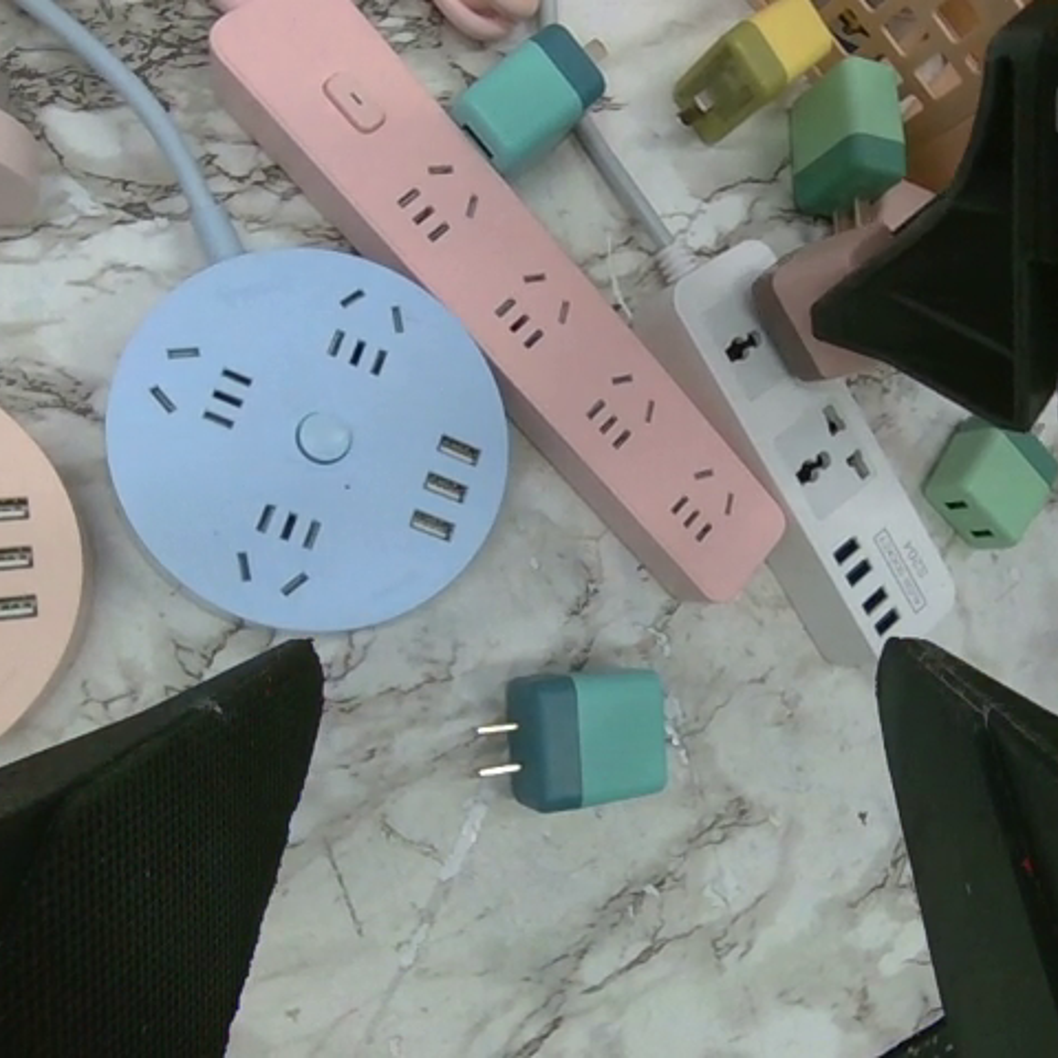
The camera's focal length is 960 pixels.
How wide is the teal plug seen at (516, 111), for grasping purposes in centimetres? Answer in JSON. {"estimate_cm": 2.8}
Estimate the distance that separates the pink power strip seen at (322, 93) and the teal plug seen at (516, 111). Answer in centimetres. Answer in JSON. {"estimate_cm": 5.6}
